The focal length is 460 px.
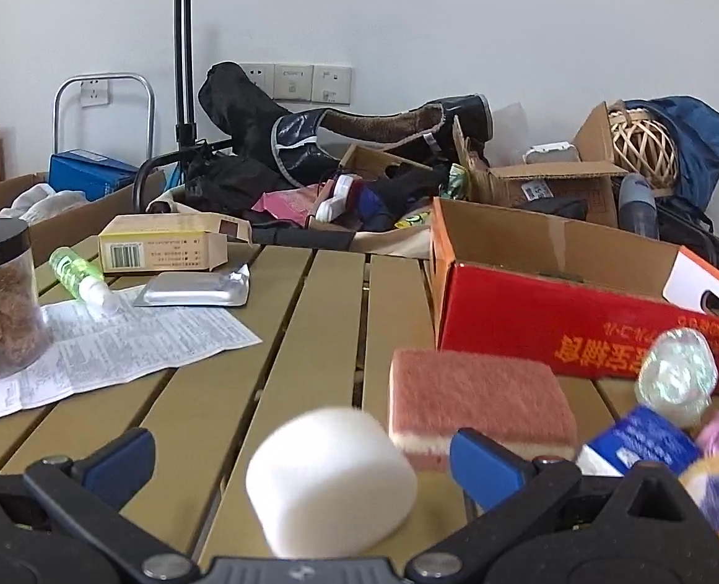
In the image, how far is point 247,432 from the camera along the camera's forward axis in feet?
0.778

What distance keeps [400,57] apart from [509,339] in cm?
84.8

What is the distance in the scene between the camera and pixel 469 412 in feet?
0.724

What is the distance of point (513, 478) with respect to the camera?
0.334 feet

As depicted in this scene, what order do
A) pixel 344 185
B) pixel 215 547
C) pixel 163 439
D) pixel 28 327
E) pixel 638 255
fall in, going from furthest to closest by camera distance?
pixel 344 185
pixel 638 255
pixel 28 327
pixel 163 439
pixel 215 547

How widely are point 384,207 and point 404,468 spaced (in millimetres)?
522

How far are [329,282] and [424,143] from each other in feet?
1.745

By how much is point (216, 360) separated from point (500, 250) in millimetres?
352

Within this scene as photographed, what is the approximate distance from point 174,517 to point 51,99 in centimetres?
124.0

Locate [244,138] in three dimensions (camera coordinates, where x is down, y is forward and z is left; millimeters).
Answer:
(-320, 894, 230)

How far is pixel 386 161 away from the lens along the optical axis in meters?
0.845

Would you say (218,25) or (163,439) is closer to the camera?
(163,439)

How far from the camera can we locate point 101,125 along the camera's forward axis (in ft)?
3.268

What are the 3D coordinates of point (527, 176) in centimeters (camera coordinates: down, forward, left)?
(-16.0, 59.7, -23.4)

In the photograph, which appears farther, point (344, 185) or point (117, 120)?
point (117, 120)

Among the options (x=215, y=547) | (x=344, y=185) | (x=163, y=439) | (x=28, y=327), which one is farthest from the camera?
(x=344, y=185)

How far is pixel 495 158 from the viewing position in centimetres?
91.8

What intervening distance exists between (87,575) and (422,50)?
3.552 feet

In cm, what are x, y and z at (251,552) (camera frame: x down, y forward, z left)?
(10.8, 16.6, 4.3)

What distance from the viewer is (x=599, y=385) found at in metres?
0.312

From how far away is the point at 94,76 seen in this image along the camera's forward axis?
938 mm

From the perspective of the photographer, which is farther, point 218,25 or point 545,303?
point 218,25

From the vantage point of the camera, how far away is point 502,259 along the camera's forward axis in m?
0.519
